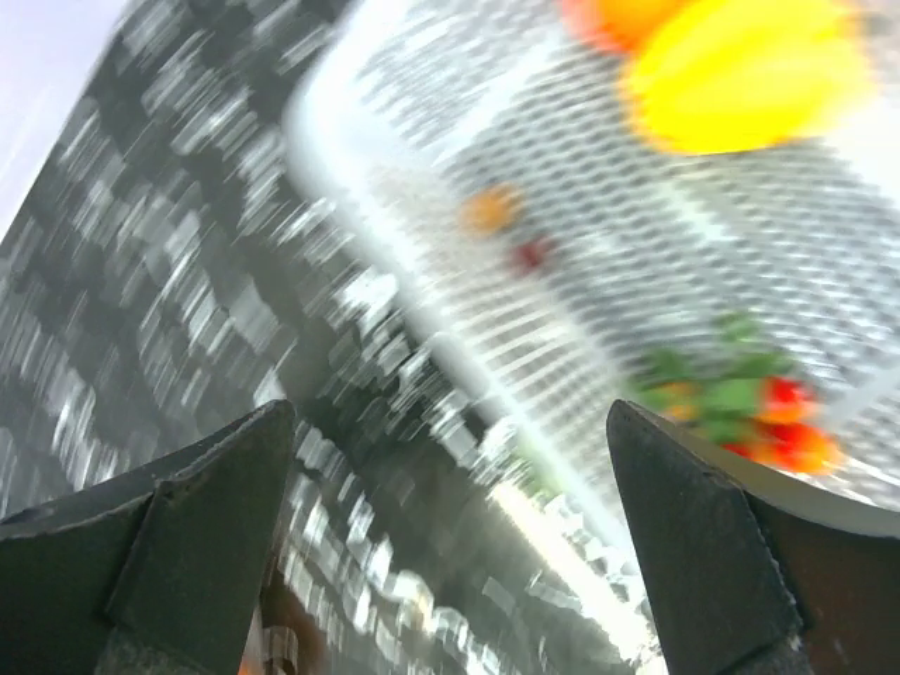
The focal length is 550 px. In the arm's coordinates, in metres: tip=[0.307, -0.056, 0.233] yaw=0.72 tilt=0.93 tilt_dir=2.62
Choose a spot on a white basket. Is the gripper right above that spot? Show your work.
White basket: at (633, 169)
Where the gripper would land: (583, 371)
Gap right in the picture ≈ 0.030 m
Gap up in the picture ≈ 0.120 m
Picture right, in the arm's axes = (cos(yaw), sin(yaw)) = (cos(0.72), sin(0.72)) = (0.752, 0.659)
Picture up, in the arm's axes = (-sin(yaw), cos(yaw)) = (-0.659, 0.752)
Move = gap right × picture right + gap up × picture up = 0.030 × (0.752, 0.659) + 0.120 × (-0.659, 0.752) = (-0.057, 0.110) m
New position = tip + move = (0.307, -0.056) + (-0.057, 0.110) = (0.250, 0.054) m
Distance to move = √((-0.057)² + 0.110²) = 0.124 m
Lined up (within 0.02 m)? 0.124 ≥ 0.02, so no
